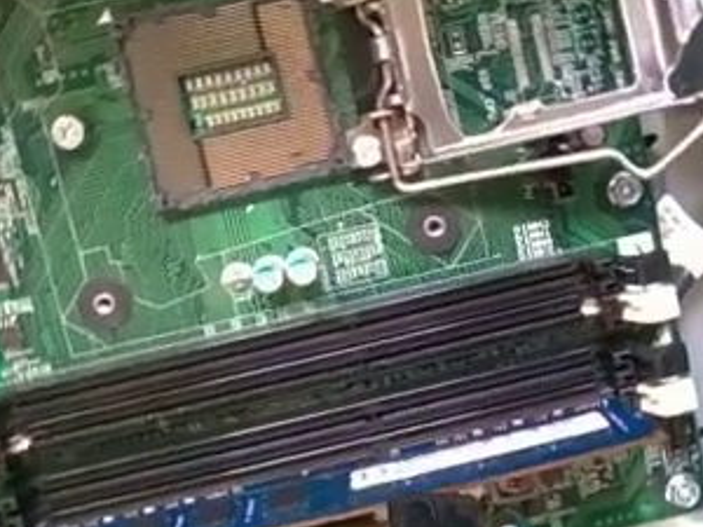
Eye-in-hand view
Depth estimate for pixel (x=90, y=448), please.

It's about 20 centimeters away.

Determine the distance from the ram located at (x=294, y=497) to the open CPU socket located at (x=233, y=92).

About 9 centimeters apart.

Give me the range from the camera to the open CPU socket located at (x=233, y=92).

Maybe 20 centimeters.

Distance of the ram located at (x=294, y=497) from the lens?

Around 19 centimeters.

